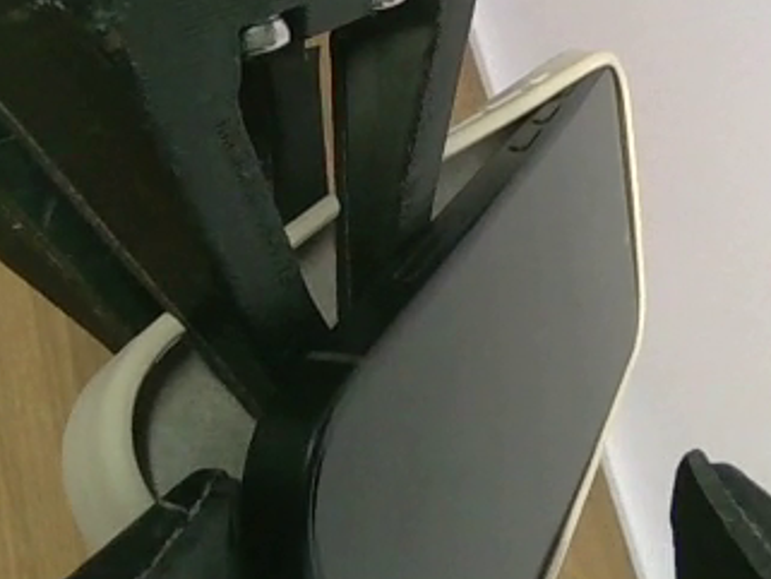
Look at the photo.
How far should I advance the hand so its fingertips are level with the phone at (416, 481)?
0.9 cm

